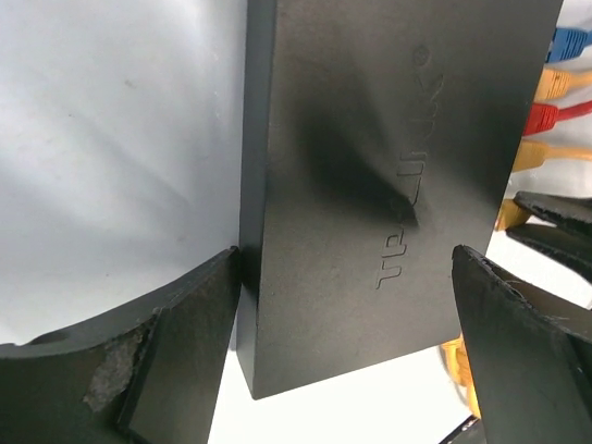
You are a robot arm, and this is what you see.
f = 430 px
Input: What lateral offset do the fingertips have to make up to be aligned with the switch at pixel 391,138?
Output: 0.014 metres right
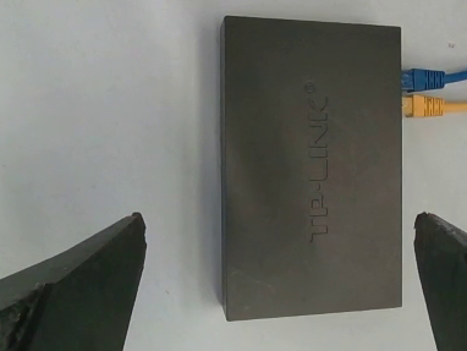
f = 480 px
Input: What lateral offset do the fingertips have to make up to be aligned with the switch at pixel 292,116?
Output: 0.007 metres right
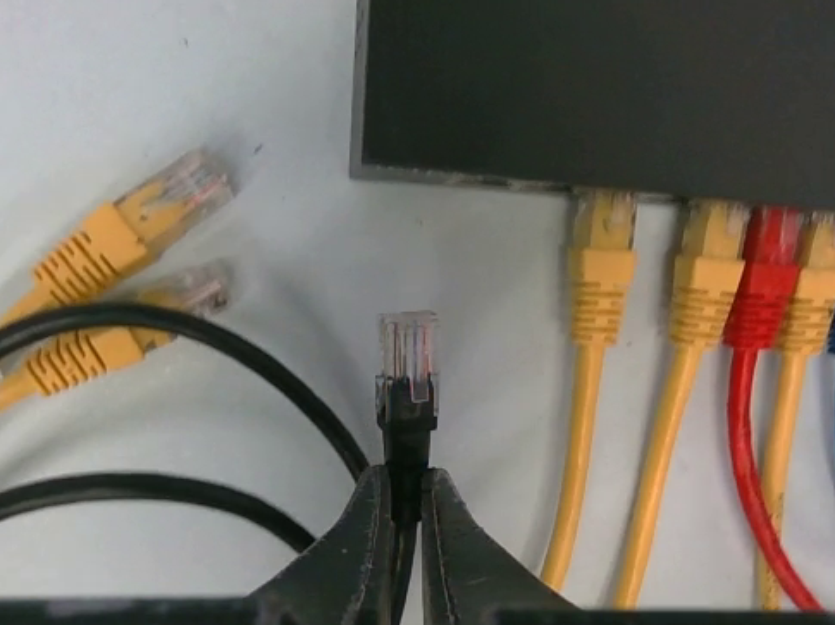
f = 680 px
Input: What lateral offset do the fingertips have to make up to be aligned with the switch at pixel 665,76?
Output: 0.053 metres right
